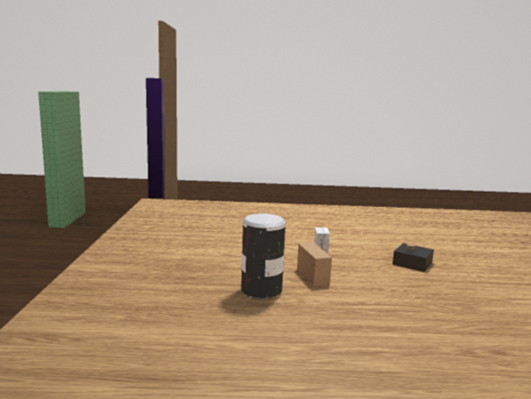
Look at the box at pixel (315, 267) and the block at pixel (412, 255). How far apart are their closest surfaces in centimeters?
15.9 centimetres

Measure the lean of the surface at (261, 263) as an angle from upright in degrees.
0 deg

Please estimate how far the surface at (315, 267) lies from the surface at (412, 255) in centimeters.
21.3 centimetres

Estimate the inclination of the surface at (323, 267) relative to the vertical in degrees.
0 deg

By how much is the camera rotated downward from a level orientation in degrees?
14 deg

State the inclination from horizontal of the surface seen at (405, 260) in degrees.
90 deg

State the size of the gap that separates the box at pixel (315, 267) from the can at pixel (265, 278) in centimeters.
5.7 centimetres

